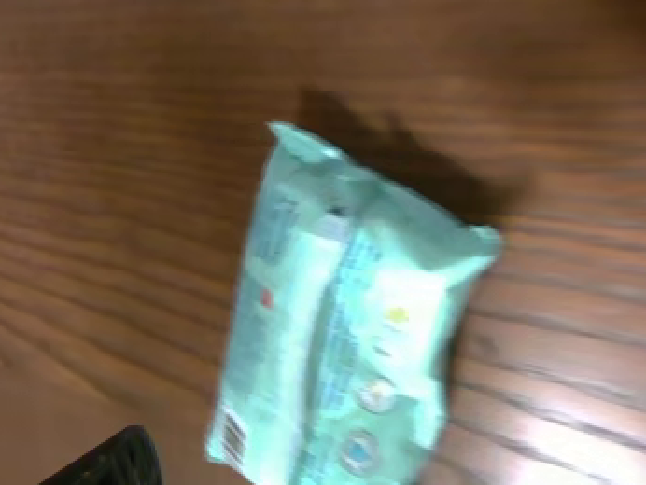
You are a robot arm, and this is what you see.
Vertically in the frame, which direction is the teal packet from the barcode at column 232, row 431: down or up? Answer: up
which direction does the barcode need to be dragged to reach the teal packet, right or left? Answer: right
